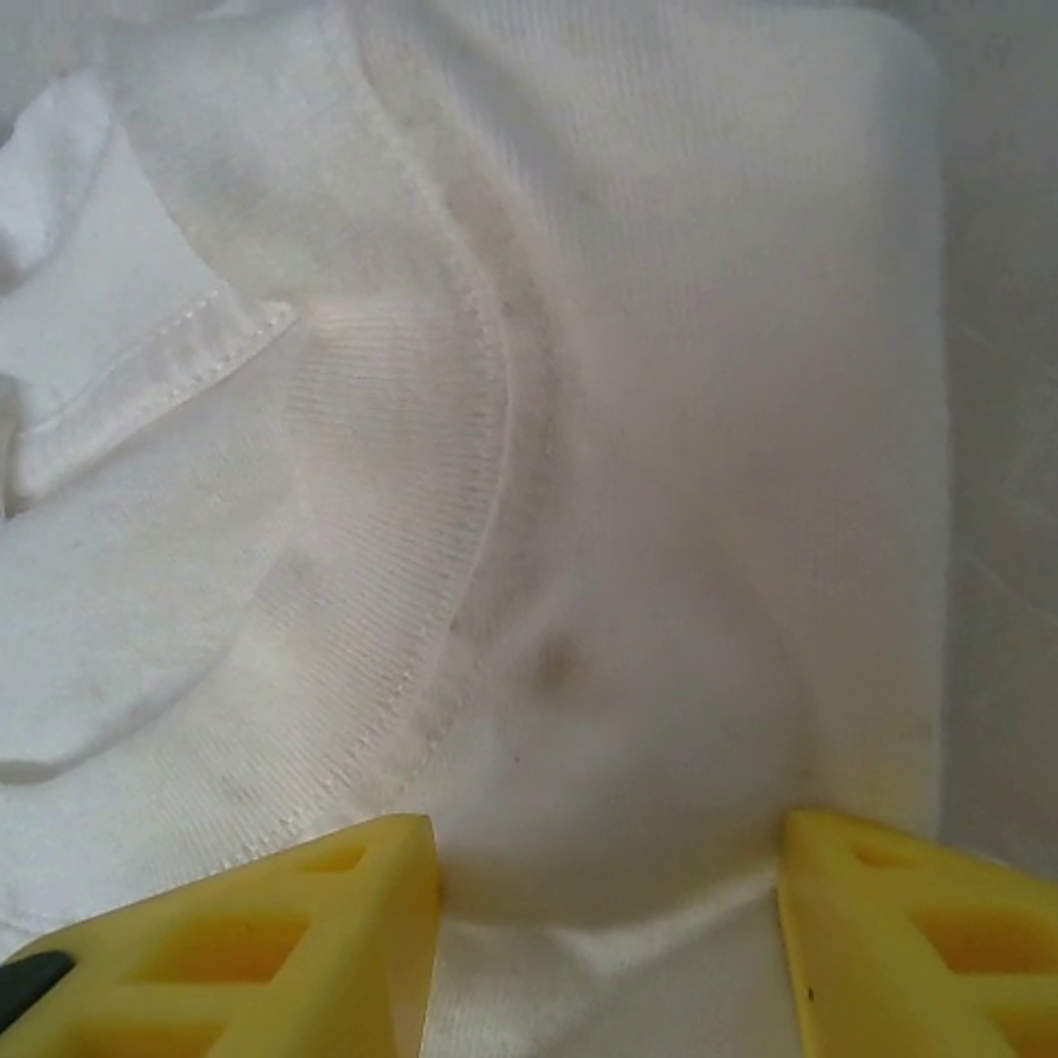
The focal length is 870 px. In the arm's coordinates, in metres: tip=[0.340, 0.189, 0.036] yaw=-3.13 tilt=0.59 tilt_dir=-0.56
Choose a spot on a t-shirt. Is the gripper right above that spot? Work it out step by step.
T-shirt: at (624, 662)
Where the gripper would land: (631, 833)
Gap right in the picture ≈ -0.002 m
Gap up in the picture ≈ 0.019 m
Picture right, in the arm's axes = (cos(yaw), sin(yaw)) = (cos(-3.13), sin(-3.13)) = (-1.000, -0.012)
Picture up, in the arm's axes = (-sin(yaw), cos(yaw)) = (0.012, -1.000)
Move = gap right × picture right + gap up × picture up = -0.002 × (-1.000, -0.012) + 0.019 × (0.012, -1.000) = (0.002, -0.019) m
New position = tip + move = (0.340, 0.189) + (0.002, -0.019) = (0.342, 0.170) m
Length of the move = √(0.002² + (-0.019)²) = 0.019 m
Lined up (within 0.02 m)? 0.019 < 0.02, so yes
